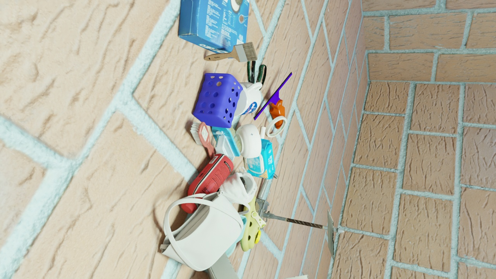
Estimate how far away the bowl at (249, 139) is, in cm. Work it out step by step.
Opposite edges: (247, 124), (247, 158)
Physical size ~ 10.4 cm
Size in the image = 158 - 124 = 34 px
Focal length ~ 360 px
Distance = focal length * physical size / size in the image = 360 * 10.4 / 34 = 110.1 cm
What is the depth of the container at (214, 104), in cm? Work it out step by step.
Opposite edges: (226, 73), (209, 126)
Physical size ~ 13.9 cm
Size in the image = sqrt((226 - 209)**2 + (126 - 73)**2) = 56 px
Distance = focal length * physical size / size in the image = 360 * 13.9 / 56 = 89.4 cm
